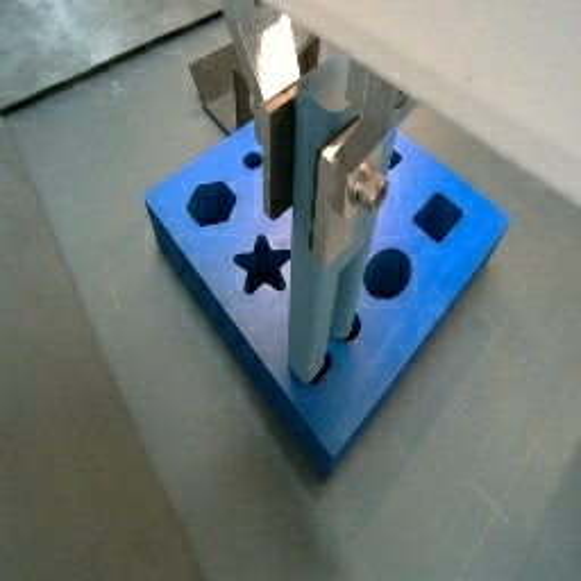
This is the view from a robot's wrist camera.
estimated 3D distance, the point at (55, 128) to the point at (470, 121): 19.7 inches.
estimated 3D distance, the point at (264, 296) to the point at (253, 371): 1.7 inches.
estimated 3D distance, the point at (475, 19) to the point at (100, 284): 13.3 inches.
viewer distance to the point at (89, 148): 16.4 inches.
